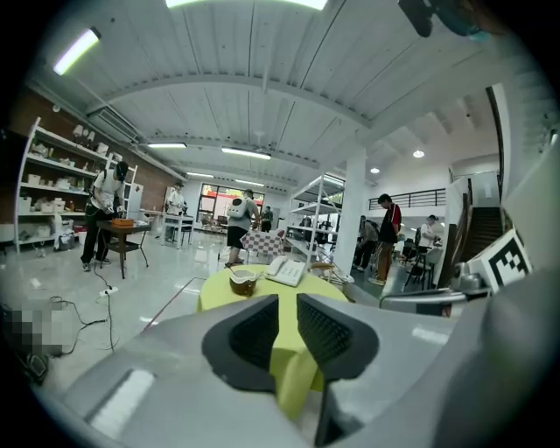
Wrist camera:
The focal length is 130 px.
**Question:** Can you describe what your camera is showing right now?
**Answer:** I see a wide fisheye view of a large, bright workshop-like room with shelves, tables and several people standing around, and in front of my black gripper fingers is a table with a yellow-green cover holding a brown bowl and a white telephone-like device.

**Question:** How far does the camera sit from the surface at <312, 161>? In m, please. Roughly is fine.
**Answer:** About 3.1 metres from the camera.

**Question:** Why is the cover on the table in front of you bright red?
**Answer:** It isn't red; it's yellow-green.

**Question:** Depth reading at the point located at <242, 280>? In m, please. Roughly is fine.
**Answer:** The point located at <242, 280> sits about 0.4 metres away.

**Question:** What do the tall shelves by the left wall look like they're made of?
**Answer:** They look like they're made of white-painted metal.

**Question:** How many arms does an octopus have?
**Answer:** An octopus has eight arms.

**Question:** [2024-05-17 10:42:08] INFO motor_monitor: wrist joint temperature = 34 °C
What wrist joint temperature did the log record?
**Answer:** The log recorded a wrist joint temperature of 34 °C.

